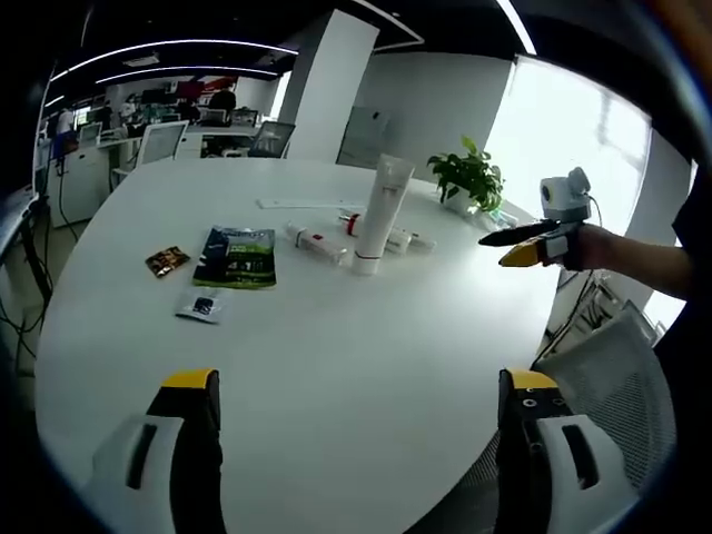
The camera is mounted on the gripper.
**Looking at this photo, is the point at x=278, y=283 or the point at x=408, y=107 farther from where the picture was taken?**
the point at x=408, y=107

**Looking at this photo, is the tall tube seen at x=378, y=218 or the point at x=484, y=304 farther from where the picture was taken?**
the point at x=484, y=304

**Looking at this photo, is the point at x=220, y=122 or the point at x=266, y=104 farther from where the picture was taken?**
the point at x=266, y=104

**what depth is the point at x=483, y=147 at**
2.09 meters

